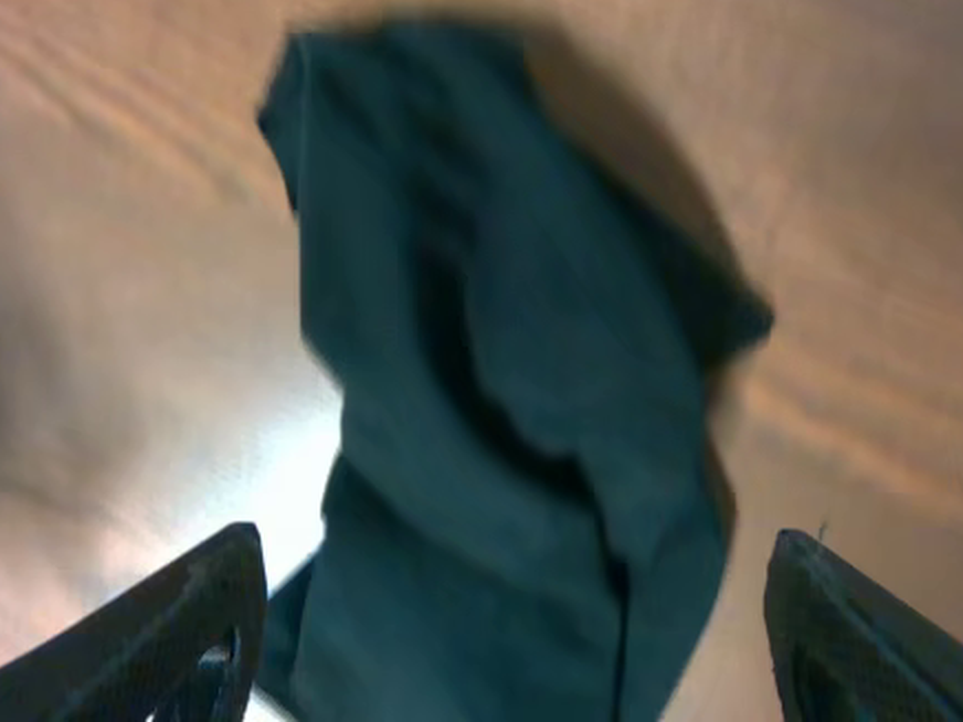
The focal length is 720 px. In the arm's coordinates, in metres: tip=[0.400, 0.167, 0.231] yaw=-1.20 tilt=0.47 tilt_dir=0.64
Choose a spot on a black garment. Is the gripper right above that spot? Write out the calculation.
Black garment: pixel (520, 321)
Where the gripper would land: (584, 419)
Offset right in the picture ≈ -0.027 m
Offset up in the picture ≈ 0.041 m
Picture right, in the arm's axes = (cos(yaw), sin(yaw)) = (cos(-1.20), sin(-1.20)) = (0.362, -0.932)
Picture up, in the arm's axes = (-sin(yaw), cos(yaw)) = (0.932, 0.362)
Move = offset right × picture right + offset up × picture up = -0.027 × (0.362, -0.932) + 0.041 × (0.932, 0.362) = (0.028, 0.040) m
Goal = tip + move = (0.400, 0.167) + (0.028, 0.040) = (0.428, 0.207) m
Distance to move = √(0.028² + 0.040²) = 0.049 m
Lined up (within 0.02 m)? 0.049 ≥ 0.02, so no
